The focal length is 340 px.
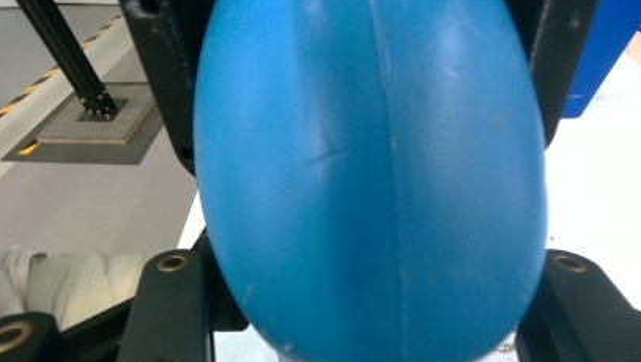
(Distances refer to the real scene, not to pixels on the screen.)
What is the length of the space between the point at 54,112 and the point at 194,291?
6.604 ft

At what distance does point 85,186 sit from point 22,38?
185.7 cm

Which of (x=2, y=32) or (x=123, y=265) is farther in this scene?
(x=2, y=32)

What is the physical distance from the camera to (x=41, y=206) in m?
1.225

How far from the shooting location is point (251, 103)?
0.183ft

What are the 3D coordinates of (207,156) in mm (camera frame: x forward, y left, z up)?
(62, 21, 4)

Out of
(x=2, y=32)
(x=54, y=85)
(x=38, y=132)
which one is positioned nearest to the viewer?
(x=38, y=132)

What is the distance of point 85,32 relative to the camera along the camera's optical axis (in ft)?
7.764

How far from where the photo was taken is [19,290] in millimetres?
350

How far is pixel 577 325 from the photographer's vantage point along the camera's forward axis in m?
0.063

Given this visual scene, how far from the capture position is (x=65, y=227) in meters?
1.151

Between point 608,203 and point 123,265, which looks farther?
point 123,265

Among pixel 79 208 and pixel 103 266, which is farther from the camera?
pixel 79 208

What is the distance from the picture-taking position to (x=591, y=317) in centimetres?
6.5

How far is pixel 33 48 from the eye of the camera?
2.207m

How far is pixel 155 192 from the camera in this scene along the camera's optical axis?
4.078ft

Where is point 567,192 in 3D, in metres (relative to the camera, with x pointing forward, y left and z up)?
(0.290, -0.209, -0.010)

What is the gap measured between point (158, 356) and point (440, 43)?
2.66 inches

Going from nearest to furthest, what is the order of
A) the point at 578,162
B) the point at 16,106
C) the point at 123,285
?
1. the point at 578,162
2. the point at 123,285
3. the point at 16,106

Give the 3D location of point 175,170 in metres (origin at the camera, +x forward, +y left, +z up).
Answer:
(1.317, 0.561, 0.040)

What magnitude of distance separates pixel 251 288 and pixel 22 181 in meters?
1.713

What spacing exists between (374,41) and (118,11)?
130.24 inches
